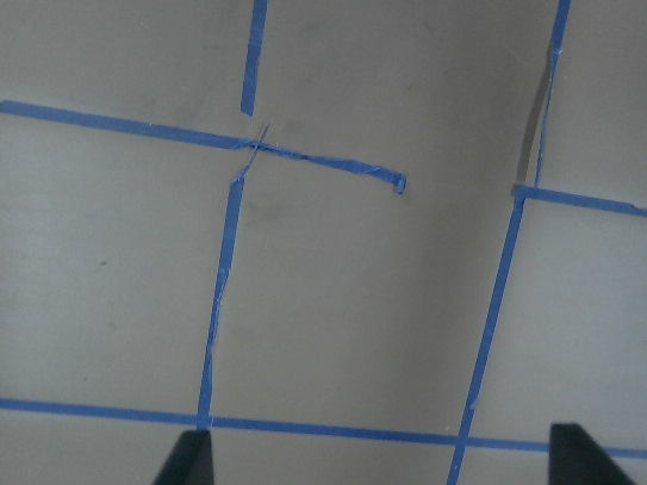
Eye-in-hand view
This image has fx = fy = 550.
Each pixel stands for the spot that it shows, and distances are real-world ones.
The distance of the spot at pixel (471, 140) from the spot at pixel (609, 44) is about 14 cm.
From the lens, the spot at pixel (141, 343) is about 46 cm away.
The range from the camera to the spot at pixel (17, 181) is 42 cm.
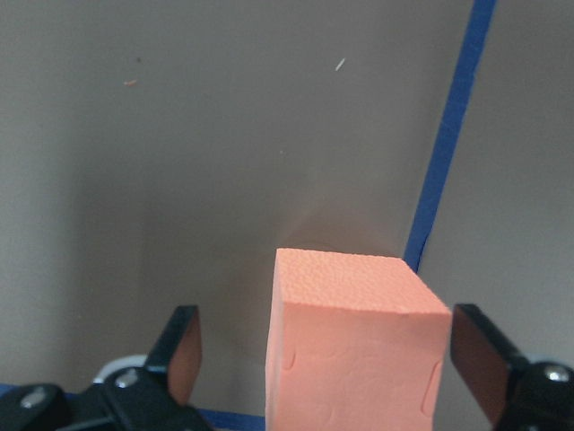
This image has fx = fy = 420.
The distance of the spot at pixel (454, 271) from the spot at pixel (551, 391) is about 12 cm.
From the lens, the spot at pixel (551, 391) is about 9 cm away.
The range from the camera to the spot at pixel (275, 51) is 18 cm.
